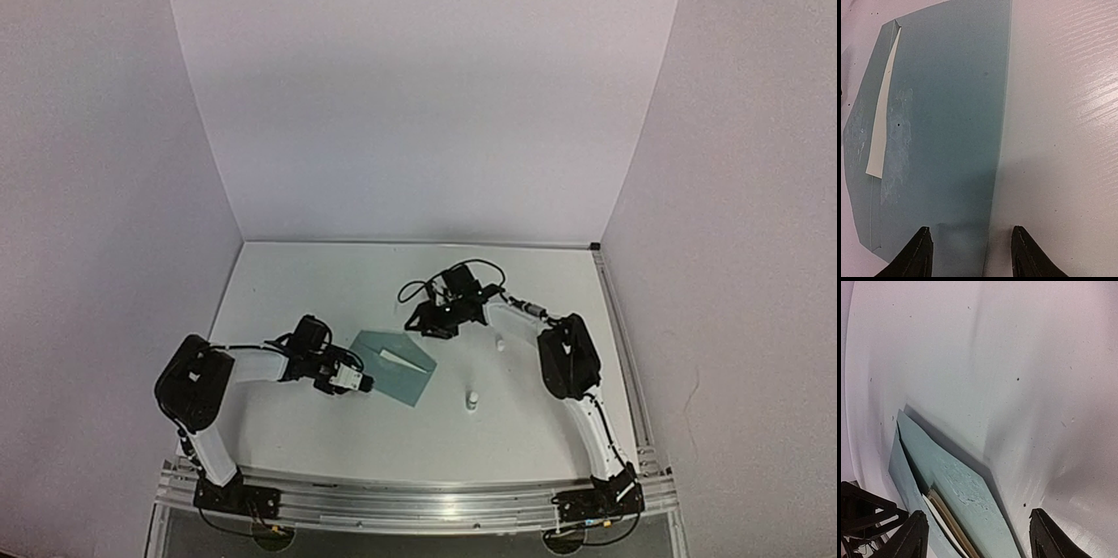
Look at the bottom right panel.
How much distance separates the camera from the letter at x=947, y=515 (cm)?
16 centimeters
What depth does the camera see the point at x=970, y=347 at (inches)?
5 inches
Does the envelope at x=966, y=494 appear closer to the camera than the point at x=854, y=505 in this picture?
Yep
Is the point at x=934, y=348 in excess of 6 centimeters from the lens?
Yep
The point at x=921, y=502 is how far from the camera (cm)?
21 centimeters
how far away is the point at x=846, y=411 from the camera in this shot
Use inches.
20 inches
